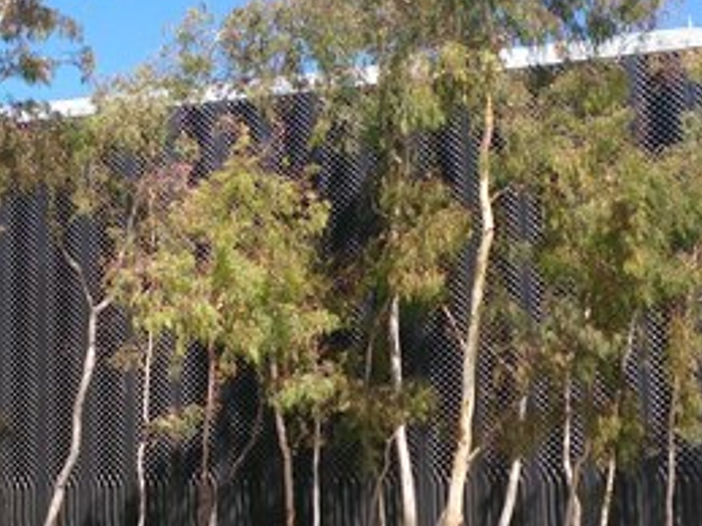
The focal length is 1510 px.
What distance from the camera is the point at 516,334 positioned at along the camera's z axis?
29943mm

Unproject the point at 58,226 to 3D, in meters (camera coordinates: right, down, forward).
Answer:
(-6.70, -0.85, 34.17)

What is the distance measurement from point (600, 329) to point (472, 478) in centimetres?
675

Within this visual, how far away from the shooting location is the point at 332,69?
98.7 ft

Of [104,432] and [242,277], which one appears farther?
[104,432]

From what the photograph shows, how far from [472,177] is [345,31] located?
262 inches

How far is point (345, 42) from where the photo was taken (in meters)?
28.9

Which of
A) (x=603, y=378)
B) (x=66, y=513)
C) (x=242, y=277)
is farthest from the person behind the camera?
(x=66, y=513)

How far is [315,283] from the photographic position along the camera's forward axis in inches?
1193

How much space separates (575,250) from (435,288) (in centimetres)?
294

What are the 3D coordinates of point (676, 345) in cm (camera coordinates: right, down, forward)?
(623, 161, 2991)

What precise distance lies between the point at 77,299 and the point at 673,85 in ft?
48.4

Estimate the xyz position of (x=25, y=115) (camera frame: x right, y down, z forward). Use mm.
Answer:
(-6713, -3069, 30781)

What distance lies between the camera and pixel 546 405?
99.9ft

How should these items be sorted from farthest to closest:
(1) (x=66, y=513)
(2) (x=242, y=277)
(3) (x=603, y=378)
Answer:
(1) (x=66, y=513) → (3) (x=603, y=378) → (2) (x=242, y=277)

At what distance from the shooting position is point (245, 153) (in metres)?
32.4

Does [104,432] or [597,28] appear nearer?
[597,28]

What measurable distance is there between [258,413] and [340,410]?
2.41m

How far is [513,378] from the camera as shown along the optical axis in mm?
30672

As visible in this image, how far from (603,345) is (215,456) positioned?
1106 cm

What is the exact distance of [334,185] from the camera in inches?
1385

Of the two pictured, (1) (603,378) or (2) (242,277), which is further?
(1) (603,378)

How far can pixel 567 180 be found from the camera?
28.0 metres
